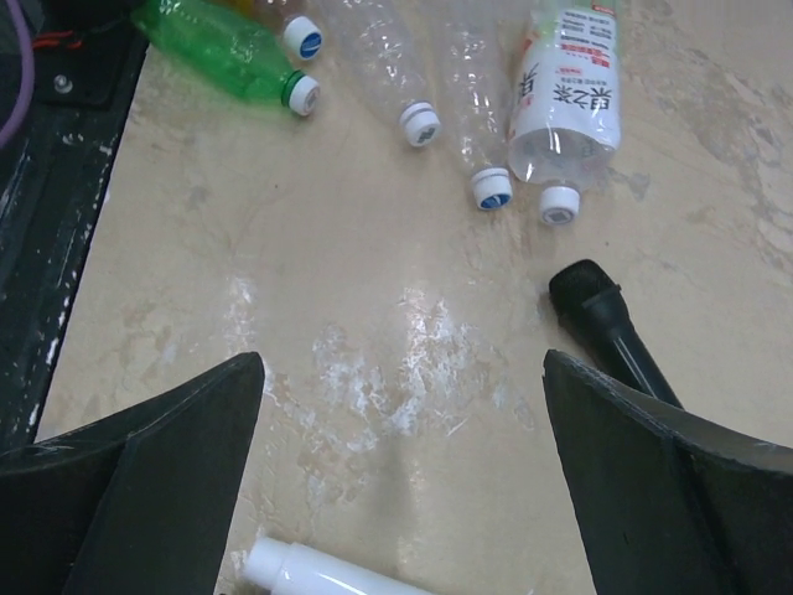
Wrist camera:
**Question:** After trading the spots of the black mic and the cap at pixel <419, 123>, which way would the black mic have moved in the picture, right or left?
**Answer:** left

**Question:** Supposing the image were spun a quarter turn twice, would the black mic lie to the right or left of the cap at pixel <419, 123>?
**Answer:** left

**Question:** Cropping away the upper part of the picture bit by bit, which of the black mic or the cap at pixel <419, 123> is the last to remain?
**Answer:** the black mic

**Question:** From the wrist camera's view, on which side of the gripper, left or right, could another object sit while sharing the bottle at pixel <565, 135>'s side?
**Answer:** right

